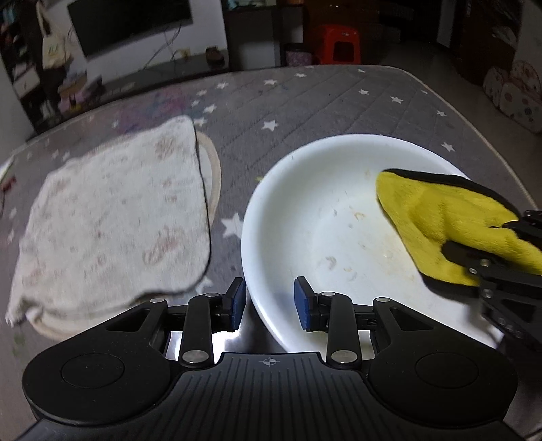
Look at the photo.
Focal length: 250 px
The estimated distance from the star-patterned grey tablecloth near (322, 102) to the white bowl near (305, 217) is 23 centimeters.
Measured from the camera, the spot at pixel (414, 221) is 19 centimeters away.
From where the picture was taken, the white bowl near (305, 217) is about 21 centimeters away.
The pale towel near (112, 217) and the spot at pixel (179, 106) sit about 23 centimeters from each other.
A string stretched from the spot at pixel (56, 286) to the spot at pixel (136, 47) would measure 227 centimeters.
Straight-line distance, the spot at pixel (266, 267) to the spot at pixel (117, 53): 243 centimeters.
